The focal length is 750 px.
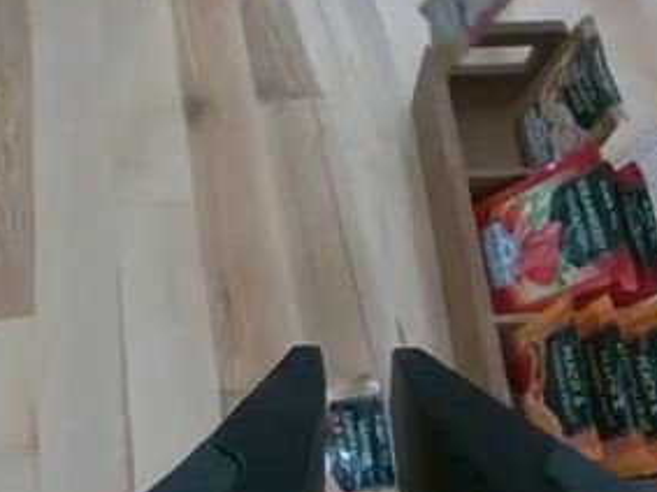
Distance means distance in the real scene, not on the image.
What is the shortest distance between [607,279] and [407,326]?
10.1 cm

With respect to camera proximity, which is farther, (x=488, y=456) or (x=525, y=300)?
(x=525, y=300)

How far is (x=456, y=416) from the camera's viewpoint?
83mm

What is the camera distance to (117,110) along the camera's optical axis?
17.17 inches

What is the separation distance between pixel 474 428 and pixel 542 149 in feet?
1.141

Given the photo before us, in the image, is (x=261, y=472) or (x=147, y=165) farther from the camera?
(x=147, y=165)

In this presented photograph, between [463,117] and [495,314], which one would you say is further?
[463,117]

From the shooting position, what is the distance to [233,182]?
0.419 m

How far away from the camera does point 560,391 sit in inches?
12.33

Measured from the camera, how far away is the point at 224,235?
0.402 m

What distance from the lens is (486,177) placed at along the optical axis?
0.373 meters

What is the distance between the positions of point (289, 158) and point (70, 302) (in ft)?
0.469

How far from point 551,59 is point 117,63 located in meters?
0.250

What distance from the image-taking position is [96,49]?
1.495ft

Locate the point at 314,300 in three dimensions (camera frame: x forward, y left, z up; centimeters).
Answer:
(38.9, 0.8, -2.8)

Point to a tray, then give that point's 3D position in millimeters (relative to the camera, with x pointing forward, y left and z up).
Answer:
(491, 119), at (443, -93, 73)

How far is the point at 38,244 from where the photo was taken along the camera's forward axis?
39.2 centimetres

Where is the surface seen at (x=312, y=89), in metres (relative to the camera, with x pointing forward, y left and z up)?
(0.452, 0.010, 0.094)
